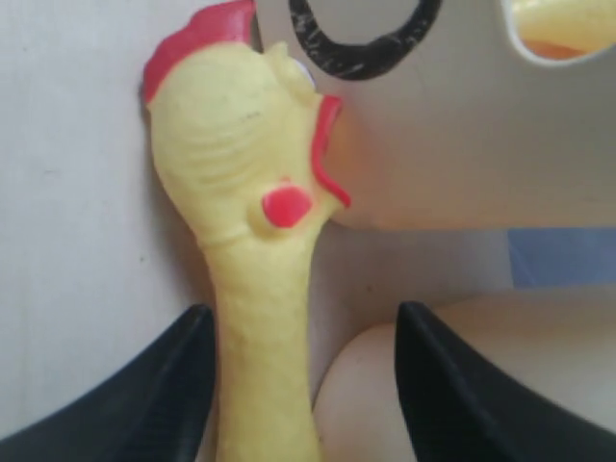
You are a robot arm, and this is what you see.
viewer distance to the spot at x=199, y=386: 0.100 m.
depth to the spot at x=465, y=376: 0.081 m.
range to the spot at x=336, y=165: 0.161 m.
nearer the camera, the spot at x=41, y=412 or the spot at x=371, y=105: The spot at x=41, y=412.
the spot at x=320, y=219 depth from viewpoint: 0.140 m.
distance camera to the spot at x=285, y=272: 0.132 m.
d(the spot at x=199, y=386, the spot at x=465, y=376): 0.054 m.
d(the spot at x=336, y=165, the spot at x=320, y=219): 0.029 m.
